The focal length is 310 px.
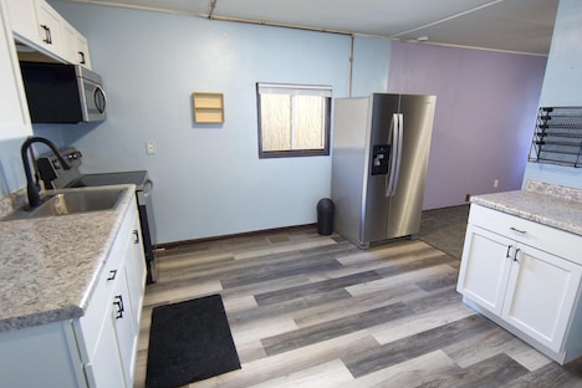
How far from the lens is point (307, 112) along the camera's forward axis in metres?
4.03

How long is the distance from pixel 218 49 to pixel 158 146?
1.19 m

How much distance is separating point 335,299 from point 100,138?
2.73 metres

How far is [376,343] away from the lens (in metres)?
2.12

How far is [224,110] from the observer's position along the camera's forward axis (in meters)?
3.56

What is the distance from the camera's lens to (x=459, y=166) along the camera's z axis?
4916 millimetres

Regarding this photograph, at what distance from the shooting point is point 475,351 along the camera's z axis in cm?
202

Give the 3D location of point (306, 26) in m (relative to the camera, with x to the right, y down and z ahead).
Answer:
(0.19, -1.89, 3.65)

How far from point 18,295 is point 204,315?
1.56m

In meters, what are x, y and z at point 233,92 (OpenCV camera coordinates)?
(-0.62, -1.10, 3.55)

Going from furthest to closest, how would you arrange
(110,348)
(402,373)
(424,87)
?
(424,87) → (402,373) → (110,348)

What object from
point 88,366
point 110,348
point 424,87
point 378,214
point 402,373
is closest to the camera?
point 88,366

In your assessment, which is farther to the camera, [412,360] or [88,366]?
[412,360]

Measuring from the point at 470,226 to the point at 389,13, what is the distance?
2.20 m

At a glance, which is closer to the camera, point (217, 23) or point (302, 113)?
point (217, 23)

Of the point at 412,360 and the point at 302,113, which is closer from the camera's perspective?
the point at 412,360

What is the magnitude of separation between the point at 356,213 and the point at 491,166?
3.04 meters

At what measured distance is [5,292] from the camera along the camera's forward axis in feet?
3.54

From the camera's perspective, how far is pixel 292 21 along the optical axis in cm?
348

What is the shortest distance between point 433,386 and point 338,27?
3.61 m

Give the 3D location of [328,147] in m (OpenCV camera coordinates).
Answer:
(0.51, -0.59, 4.08)

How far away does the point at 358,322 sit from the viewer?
92.0 inches

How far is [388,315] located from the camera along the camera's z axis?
2413 mm
